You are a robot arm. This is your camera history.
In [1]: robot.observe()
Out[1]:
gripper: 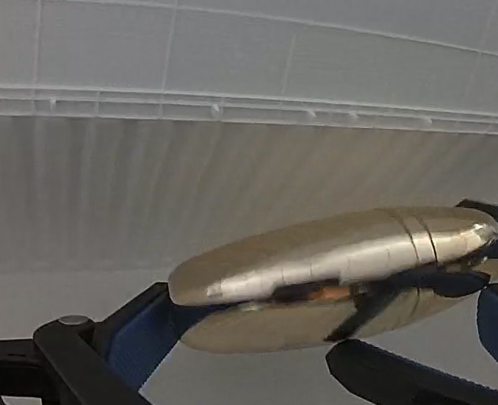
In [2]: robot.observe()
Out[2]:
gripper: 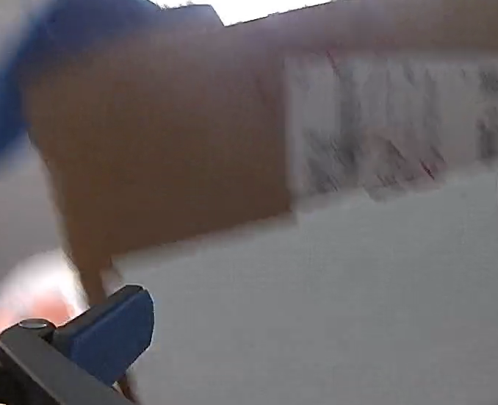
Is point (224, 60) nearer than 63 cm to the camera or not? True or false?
true

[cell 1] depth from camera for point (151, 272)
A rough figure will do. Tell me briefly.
About 21 cm from the camera.

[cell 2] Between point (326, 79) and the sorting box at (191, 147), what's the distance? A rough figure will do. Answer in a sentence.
They're about 9 cm apart.

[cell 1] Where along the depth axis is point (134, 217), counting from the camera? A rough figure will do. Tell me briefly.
17 cm or so.

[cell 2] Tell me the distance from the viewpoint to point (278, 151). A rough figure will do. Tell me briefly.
31 cm or so.

